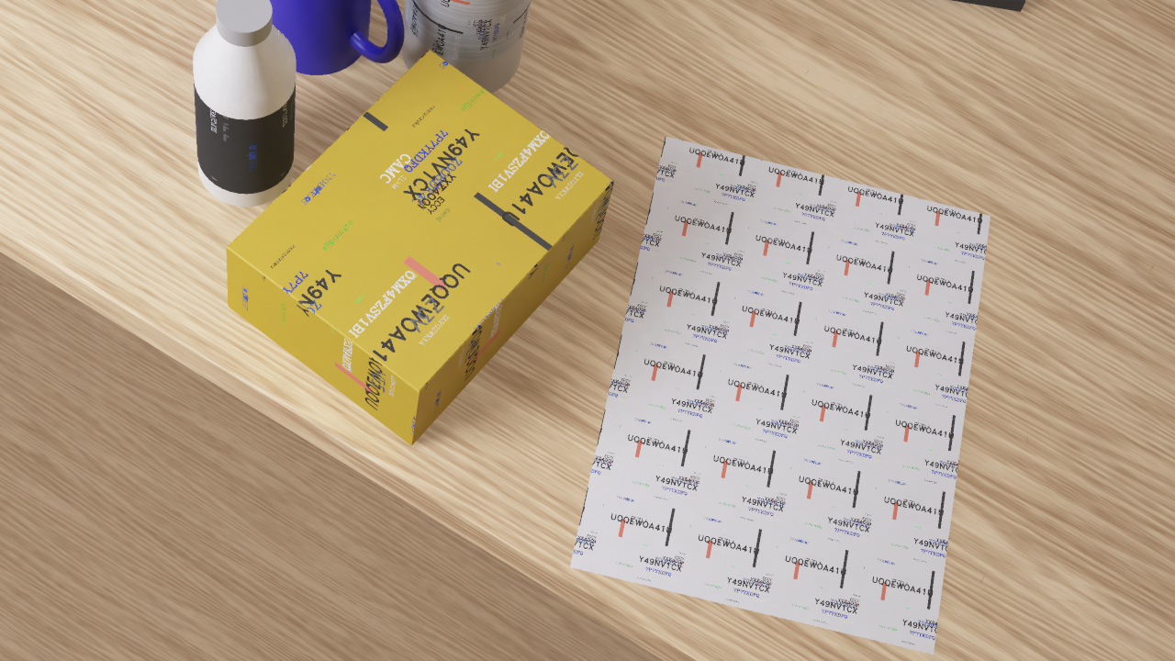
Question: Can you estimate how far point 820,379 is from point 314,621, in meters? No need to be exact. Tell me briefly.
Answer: approx 0.9 meters

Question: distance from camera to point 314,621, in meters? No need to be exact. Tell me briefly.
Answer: Somewhere near 2.1 meters.

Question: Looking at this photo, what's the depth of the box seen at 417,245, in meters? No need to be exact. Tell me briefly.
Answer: Around 1.2 meters.

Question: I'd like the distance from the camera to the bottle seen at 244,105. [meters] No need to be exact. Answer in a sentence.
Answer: I'd say 1.2 meters.

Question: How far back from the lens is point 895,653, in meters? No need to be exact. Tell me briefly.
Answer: 1.2 meters from the camera.

